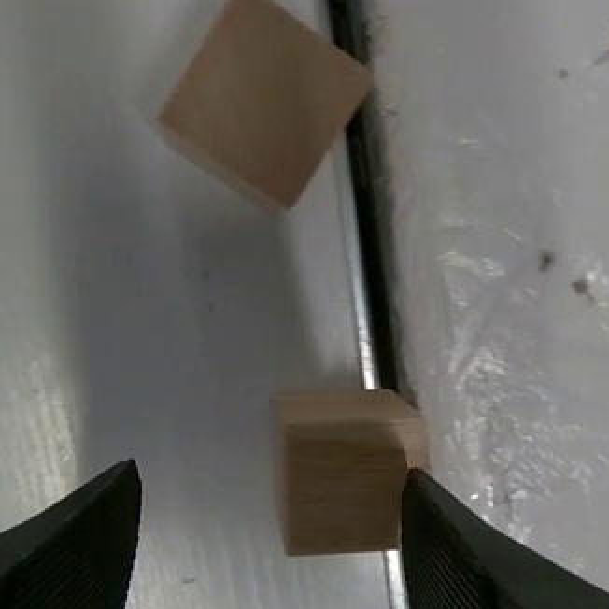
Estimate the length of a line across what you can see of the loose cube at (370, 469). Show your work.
Real size ≈ 3.0 cm
Edges: (279, 476), (424, 465)
Size in the image = √((424 − 279)² + (476 − 465)²) = 145 px
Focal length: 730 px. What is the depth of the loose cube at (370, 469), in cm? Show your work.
Distance = focal length × real size ÷ size in the image = 730 × 3.0 ÷ 145 = 15.1 cm
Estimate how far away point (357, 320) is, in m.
0.175
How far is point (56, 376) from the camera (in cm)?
16.9
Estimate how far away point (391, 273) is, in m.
0.172
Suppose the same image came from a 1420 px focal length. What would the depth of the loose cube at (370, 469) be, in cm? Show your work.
Distance = focal length × real size ÷ size in the image = 1420 × 3.0 ÷ 145 = 29.4 cm
